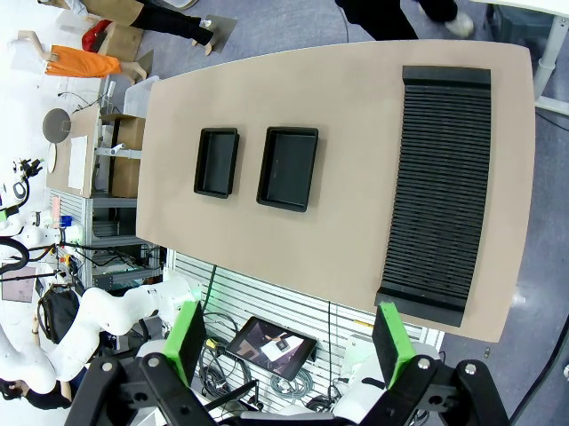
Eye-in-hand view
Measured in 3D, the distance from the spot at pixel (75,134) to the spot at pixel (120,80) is 144.0 centimetres.
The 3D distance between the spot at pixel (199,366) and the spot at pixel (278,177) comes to 84.1 centimetres.
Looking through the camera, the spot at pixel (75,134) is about 184.2 centimetres away.
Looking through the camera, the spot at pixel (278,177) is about 76.6 centimetres away.
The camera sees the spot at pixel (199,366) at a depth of 114.1 centimetres.
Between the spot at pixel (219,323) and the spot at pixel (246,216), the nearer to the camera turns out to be the spot at pixel (246,216).
